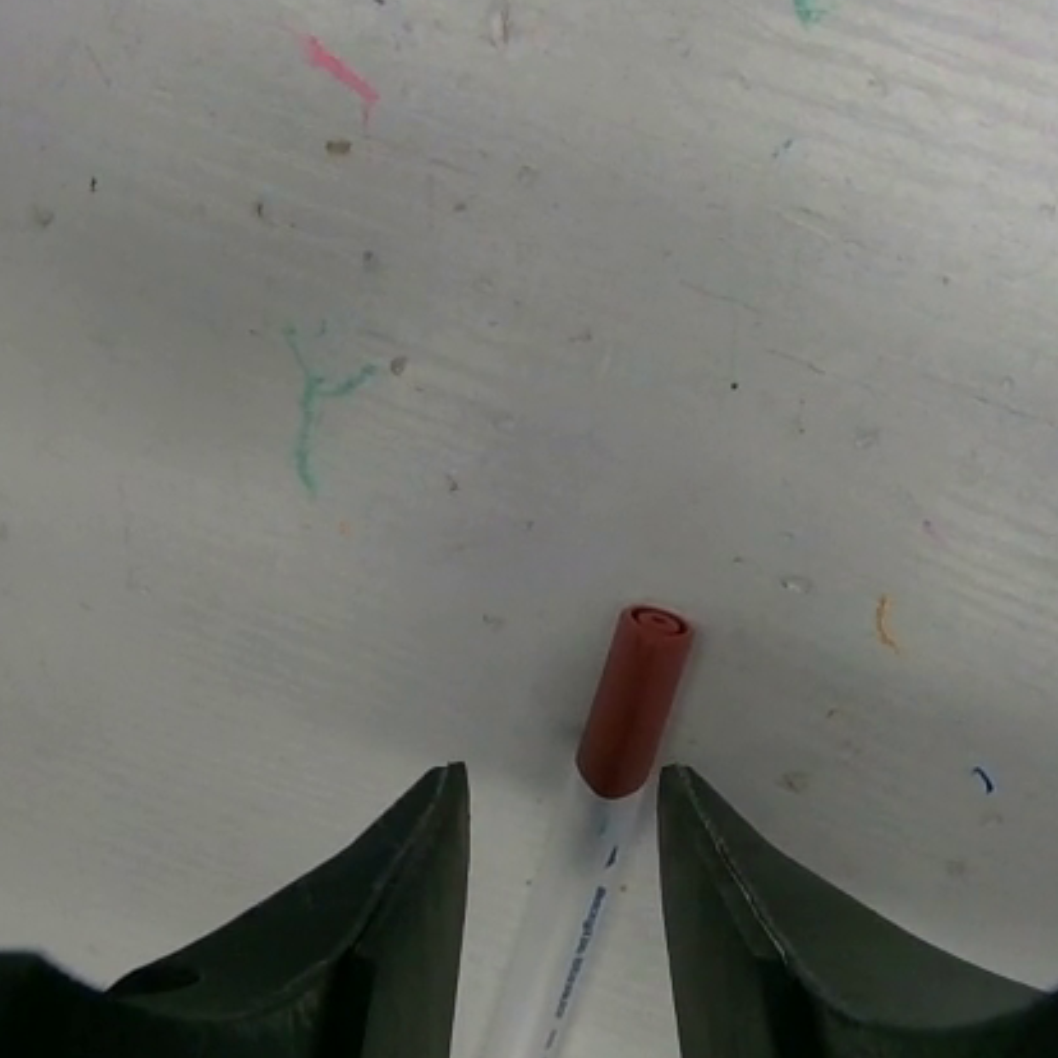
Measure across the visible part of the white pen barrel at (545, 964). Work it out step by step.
Real size ≈ 1.5 cm
Endpoints: (513, 953), (585, 978)
Apparent size = √((585 - 513)² + (978 - 953)²) = 76 px
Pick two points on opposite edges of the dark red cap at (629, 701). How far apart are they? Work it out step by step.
Real size ≈ 1.3 cm
Endpoints: (596, 691), (669, 714)
Apparent size = √((669 - 596)² + (714 - 691)²) = 77 px
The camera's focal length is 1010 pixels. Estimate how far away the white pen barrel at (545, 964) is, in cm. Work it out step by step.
Distance = focal length · real size / apparent size = 1010 · 1.5 / 76 = 19.9 cm
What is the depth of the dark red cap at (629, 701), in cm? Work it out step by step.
Distance = focal length · real size / apparent size = 1010 · 1.3 / 77 = 17.1 cm
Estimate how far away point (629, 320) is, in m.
0.147
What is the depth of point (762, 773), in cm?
17.1
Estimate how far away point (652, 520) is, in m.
0.158
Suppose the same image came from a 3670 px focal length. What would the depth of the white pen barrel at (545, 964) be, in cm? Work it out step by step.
Distance = focal length · real size / apparent size = 3670 · 1.5 / 76 = 72.4 cm
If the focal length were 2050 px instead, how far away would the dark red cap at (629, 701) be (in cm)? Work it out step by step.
Distance = focal length · real size / apparent size = 2050 · 1.3 / 77 = 34.6 cm
